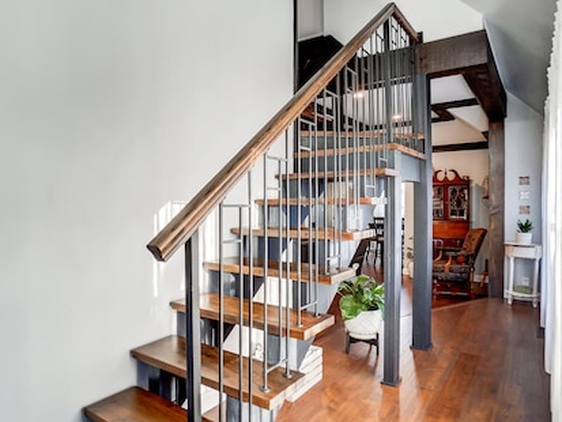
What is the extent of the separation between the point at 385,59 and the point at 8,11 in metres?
2.74

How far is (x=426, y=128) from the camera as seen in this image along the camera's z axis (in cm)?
345

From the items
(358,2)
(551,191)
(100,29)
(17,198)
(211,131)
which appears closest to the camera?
(17,198)

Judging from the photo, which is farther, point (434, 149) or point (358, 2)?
point (434, 149)

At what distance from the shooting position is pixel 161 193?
2.05m

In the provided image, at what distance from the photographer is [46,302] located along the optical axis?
1.52m

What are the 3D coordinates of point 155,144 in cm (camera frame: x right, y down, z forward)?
(-69, -36, 201)

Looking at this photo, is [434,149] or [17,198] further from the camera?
[434,149]

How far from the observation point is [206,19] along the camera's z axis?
236 centimetres

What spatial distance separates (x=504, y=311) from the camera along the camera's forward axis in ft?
16.8

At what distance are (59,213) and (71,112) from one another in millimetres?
452

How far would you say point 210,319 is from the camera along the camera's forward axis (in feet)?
6.57

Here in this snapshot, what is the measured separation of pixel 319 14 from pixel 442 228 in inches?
189

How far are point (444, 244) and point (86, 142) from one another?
684 cm

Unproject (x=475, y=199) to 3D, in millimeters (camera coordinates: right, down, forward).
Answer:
(3439, -213, 7355)

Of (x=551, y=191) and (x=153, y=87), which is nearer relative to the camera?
(x=153, y=87)

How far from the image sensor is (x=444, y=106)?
579 cm

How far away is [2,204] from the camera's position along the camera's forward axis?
1.37 metres

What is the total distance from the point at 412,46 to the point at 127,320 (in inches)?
128

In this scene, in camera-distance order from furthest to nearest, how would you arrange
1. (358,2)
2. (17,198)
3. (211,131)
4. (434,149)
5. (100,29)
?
(434,149)
(358,2)
(211,131)
(100,29)
(17,198)

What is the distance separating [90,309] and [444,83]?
471 cm

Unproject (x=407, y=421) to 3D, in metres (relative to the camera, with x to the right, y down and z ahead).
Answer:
(0.73, 1.24, 2.39)

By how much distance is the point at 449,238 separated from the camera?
7321 millimetres
